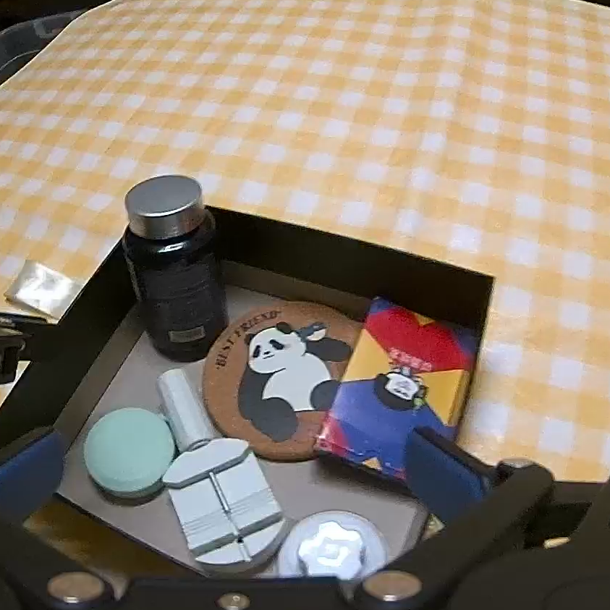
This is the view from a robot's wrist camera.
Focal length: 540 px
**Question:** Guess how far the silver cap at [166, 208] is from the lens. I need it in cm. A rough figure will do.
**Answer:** Depth: 26 centimetres.

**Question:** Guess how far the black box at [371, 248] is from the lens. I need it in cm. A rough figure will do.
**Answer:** Depth: 27 centimetres.

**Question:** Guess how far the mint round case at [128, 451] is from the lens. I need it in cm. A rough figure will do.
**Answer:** Depth: 28 centimetres.

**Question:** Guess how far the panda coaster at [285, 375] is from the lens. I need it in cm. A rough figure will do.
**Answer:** Depth: 30 centimetres.

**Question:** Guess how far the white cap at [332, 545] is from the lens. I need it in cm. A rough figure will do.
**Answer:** Depth: 21 centimetres.

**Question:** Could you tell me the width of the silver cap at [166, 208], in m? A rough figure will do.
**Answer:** Best guess: 0.04 metres.

